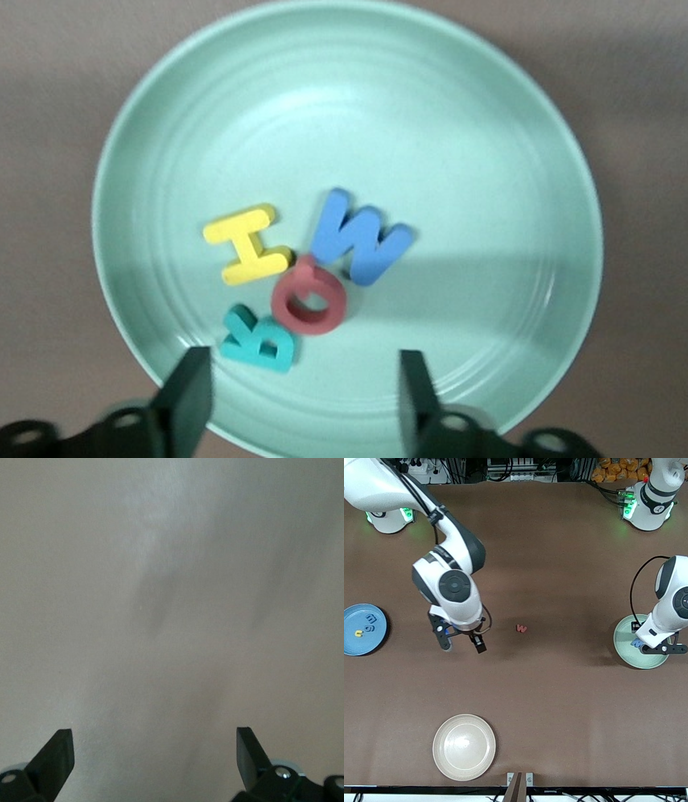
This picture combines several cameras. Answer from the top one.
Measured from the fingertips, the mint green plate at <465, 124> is 11.3 cm away.
